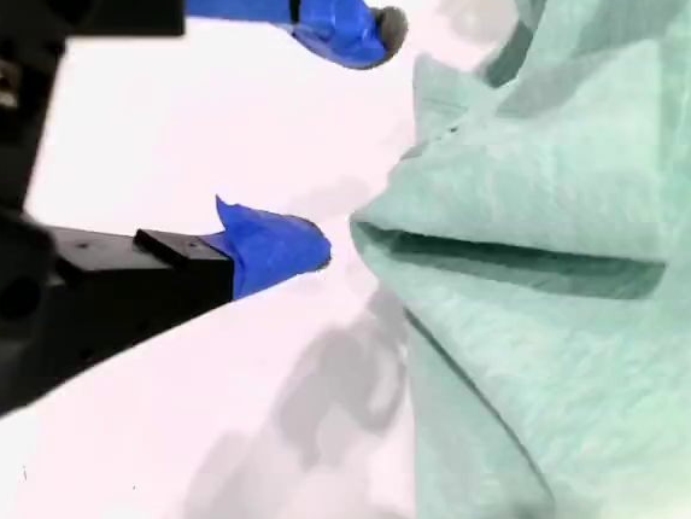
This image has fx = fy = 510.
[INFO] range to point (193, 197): 0.297 m
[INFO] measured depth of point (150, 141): 0.347 m
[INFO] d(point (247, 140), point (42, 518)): 0.224 m
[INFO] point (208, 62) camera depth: 0.355 m
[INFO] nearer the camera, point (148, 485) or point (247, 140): point (148, 485)
